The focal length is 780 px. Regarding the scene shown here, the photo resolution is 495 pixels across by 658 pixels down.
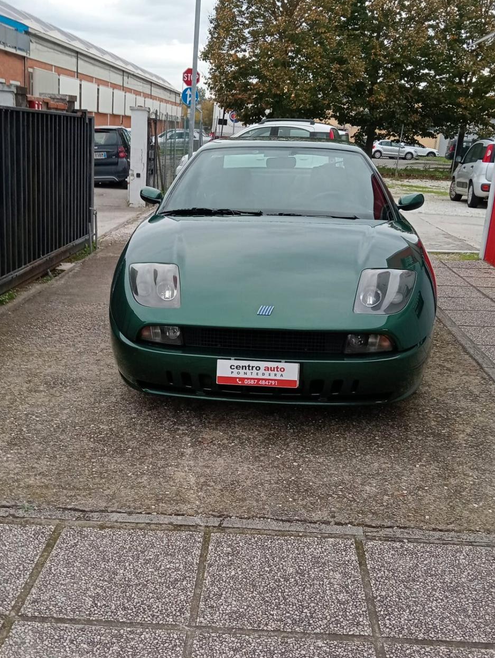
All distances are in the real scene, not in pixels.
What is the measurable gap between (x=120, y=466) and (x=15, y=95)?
509 cm

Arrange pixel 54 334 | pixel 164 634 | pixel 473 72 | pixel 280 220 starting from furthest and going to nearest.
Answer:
1. pixel 473 72
2. pixel 54 334
3. pixel 280 220
4. pixel 164 634

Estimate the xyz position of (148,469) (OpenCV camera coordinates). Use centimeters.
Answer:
(-46, 65, 358)

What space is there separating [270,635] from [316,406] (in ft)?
5.30

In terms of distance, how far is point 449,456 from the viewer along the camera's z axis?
12.6ft

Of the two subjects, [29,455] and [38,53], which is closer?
[29,455]

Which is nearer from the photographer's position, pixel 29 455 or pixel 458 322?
pixel 29 455

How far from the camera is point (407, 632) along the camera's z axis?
8.08 ft

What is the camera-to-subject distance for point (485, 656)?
2371 millimetres

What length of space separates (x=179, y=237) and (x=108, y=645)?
258 centimetres

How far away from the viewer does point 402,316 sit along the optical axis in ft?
12.9

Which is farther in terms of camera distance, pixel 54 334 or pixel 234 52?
pixel 234 52

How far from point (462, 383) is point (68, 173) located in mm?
5457

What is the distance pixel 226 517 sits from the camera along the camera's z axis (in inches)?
124

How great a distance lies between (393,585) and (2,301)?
4972 mm

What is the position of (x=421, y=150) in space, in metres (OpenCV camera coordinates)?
(12.13, -12.47, 55.01)

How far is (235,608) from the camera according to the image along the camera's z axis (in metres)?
2.54

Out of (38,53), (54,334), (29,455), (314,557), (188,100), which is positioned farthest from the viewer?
(38,53)

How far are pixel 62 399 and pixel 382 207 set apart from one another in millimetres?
2405

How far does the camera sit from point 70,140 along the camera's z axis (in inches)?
344

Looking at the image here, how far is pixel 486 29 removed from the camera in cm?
3079

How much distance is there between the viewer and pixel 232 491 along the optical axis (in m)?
3.41

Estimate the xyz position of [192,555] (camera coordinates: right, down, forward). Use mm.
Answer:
(-204, 839, 2857)
